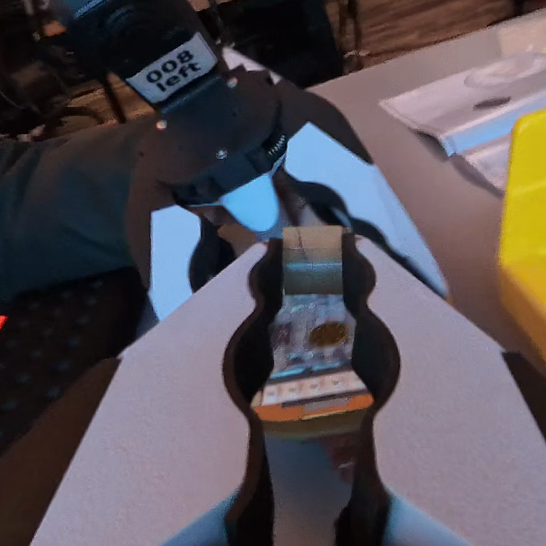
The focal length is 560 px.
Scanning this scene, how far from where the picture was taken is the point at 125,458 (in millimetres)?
78

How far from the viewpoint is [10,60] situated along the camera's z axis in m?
3.500

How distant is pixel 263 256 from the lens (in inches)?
4.92

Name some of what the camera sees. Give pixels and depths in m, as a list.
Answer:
- tan brick (310, 268): 0.145 m

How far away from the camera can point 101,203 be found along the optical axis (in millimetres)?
382

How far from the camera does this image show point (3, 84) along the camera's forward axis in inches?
123.23

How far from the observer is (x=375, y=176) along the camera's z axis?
0.236m

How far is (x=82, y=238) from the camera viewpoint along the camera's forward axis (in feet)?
1.284

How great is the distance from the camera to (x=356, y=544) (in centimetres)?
19.1
